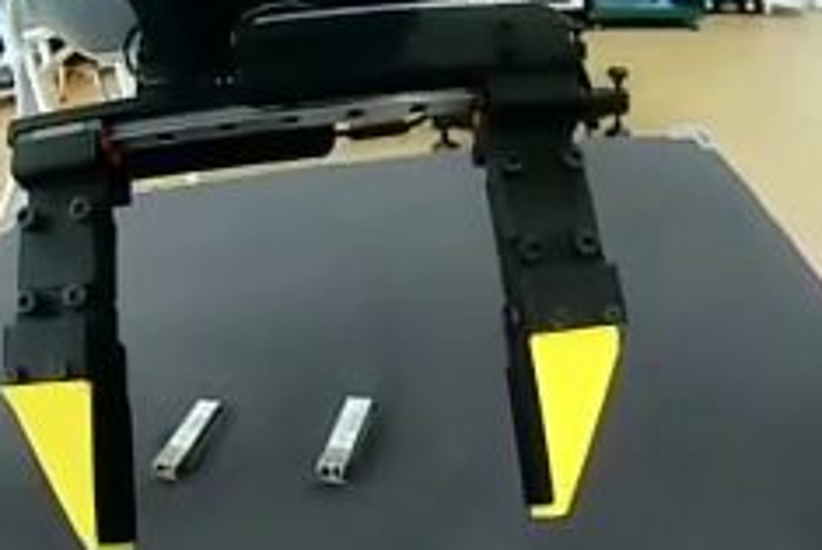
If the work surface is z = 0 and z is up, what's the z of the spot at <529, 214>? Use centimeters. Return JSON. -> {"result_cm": 19.4}
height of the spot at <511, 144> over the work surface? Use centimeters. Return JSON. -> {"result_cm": 20.4}
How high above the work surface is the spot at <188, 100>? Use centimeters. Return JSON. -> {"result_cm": 22.2}
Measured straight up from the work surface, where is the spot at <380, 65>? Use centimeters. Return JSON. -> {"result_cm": 22.4}
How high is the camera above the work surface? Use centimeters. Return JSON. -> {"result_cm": 27.2}
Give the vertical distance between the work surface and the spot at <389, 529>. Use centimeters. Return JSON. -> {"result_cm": 0.0}
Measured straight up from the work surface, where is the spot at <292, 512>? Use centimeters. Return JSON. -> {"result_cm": 0.0}
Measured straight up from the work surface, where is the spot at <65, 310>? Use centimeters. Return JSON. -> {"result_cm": 19.4}
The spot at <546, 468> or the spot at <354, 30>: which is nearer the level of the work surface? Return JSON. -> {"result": "spot at <546, 468>"}
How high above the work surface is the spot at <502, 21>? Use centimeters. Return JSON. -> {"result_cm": 22.9}
